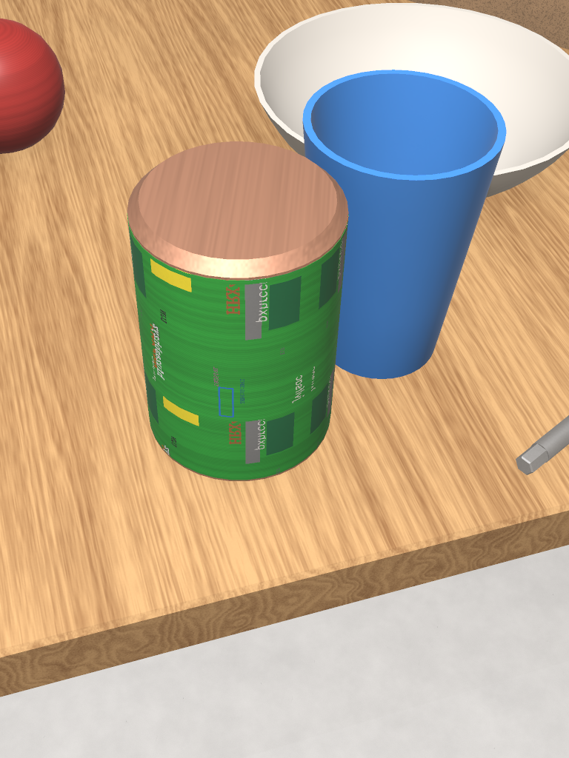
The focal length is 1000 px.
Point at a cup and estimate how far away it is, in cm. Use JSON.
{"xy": [402, 212], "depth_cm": 35.3}
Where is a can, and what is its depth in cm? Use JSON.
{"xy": [238, 305], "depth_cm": 31.7}
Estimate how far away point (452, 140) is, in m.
0.398
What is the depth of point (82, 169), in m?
0.529
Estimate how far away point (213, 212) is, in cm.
32.5
